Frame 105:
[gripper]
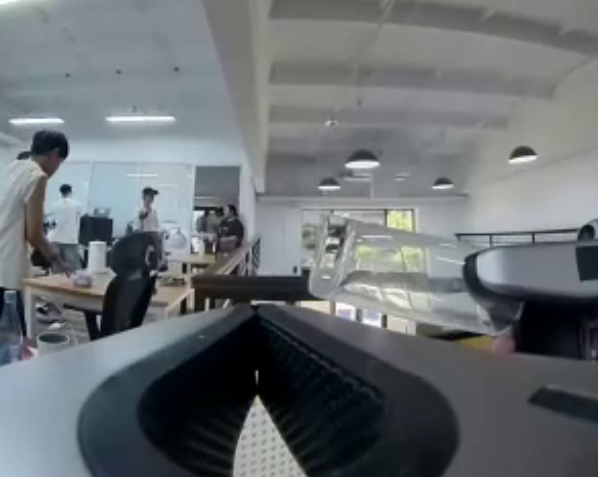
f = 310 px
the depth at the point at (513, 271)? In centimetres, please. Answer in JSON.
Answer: {"value_cm": 18}
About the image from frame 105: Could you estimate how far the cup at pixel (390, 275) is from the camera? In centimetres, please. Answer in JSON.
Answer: {"value_cm": 22}
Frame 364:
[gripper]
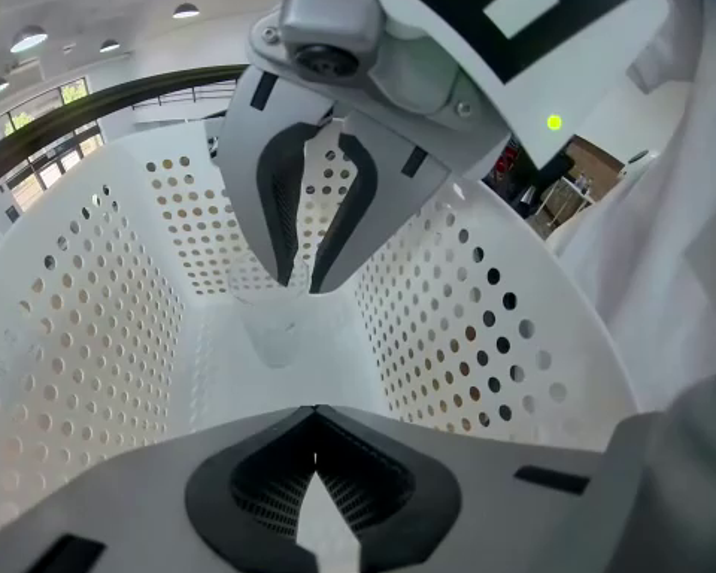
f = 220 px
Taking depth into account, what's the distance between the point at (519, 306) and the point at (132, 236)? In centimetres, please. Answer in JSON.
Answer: {"value_cm": 30}
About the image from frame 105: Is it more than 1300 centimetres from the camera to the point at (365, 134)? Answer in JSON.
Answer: {"value": false}
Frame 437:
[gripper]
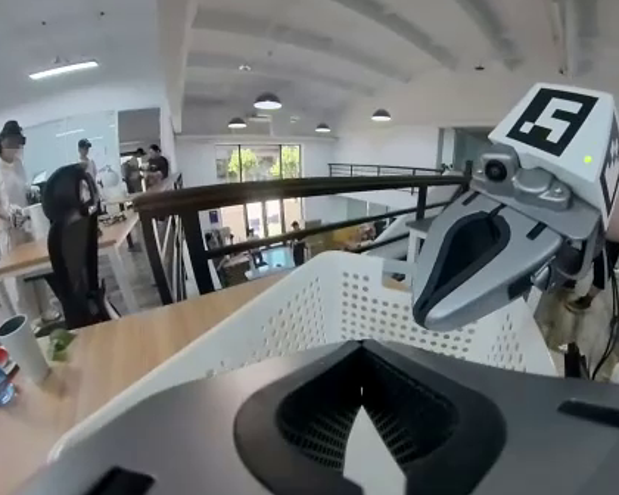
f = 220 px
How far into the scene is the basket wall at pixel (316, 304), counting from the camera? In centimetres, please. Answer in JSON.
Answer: {"value_cm": 33}
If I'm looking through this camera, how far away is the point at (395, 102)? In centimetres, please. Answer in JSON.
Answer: {"value_cm": 527}
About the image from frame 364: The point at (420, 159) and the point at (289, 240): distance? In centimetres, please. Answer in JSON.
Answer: {"value_cm": 8}
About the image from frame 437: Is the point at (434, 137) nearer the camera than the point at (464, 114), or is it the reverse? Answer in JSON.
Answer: {"value": "point at (464, 114)"}
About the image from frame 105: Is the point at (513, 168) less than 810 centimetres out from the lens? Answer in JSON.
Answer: {"value": true}
